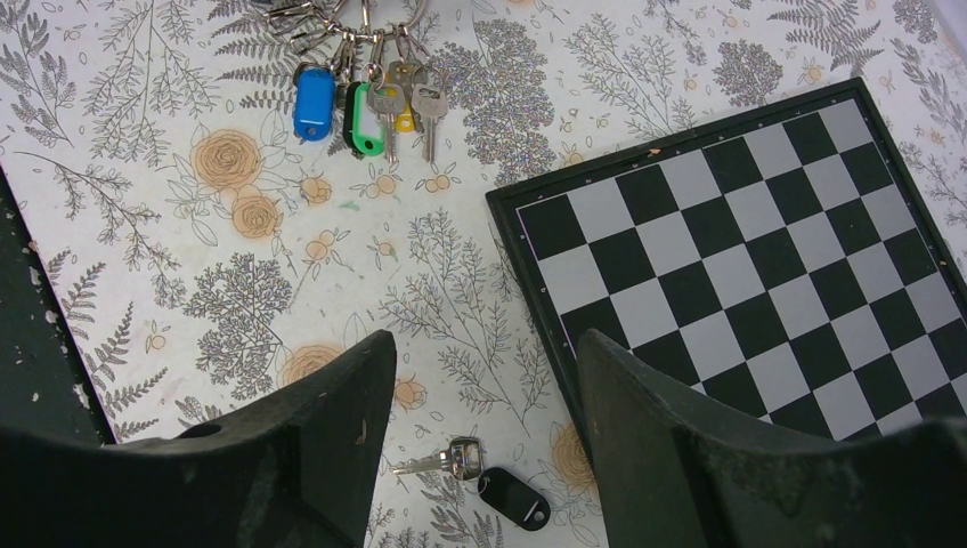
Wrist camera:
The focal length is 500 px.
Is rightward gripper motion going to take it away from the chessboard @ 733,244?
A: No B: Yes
A
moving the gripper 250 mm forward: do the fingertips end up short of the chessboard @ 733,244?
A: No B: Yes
A
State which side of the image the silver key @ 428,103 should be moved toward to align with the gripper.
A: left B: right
B
